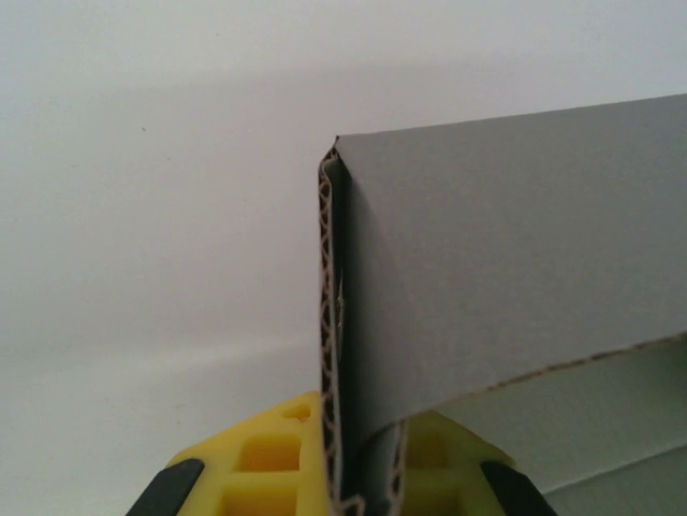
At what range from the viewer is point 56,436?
0.193 meters

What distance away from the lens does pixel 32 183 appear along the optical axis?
22.7 centimetres

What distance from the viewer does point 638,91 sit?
1.068 feet

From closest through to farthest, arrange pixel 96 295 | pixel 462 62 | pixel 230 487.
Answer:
pixel 230 487, pixel 96 295, pixel 462 62

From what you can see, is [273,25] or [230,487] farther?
[273,25]

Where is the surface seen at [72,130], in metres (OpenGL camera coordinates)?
(-0.154, 0.073, -0.241)

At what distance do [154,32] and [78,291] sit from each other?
0.173 metres

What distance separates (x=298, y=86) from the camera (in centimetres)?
27.6

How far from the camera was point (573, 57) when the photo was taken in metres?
0.326

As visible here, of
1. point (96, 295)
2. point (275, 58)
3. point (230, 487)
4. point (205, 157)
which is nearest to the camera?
point (230, 487)

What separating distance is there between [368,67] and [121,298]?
215mm

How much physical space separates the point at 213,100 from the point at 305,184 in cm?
8.0

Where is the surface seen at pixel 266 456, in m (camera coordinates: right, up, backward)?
(-0.013, -0.036, -0.075)

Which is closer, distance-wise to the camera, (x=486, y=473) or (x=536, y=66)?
(x=486, y=473)

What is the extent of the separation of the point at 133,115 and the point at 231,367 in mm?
160

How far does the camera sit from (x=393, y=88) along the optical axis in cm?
28.8

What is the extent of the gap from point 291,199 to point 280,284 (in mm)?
52

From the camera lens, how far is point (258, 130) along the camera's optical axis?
0.854 feet

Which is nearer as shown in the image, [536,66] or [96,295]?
[96,295]

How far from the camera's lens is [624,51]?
0.338 m

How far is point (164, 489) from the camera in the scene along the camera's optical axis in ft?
0.200

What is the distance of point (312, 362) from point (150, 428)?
0.275 ft

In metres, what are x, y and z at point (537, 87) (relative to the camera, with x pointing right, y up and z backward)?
(0.147, 0.126, -0.310)
